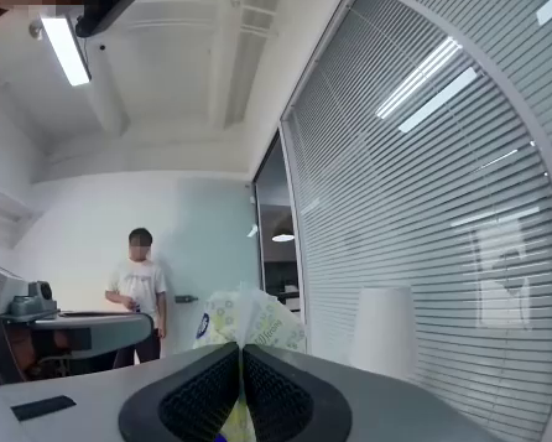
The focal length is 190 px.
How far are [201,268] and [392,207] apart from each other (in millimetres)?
1696

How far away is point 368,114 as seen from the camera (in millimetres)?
693

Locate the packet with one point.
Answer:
(245, 316)

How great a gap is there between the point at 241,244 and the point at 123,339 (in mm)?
1870

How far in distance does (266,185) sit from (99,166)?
212.4 centimetres

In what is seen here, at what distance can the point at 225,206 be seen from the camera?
199.4 cm

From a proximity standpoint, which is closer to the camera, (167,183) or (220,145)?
(167,183)

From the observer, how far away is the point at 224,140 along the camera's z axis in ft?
7.810

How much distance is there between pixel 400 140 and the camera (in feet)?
1.880

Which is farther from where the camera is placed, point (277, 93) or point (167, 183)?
point (167, 183)

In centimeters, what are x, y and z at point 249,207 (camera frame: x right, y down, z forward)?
(-29.3, -15.6, 208.4)

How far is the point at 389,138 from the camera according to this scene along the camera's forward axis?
2.012 feet

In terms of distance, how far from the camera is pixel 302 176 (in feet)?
3.863

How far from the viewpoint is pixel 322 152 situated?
98.8 cm

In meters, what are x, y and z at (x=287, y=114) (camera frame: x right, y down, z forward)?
(0.106, -0.799, 1.356)

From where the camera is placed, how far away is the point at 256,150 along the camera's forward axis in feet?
6.367

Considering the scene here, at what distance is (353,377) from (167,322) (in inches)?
79.09

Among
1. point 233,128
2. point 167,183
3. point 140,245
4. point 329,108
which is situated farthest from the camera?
point 233,128
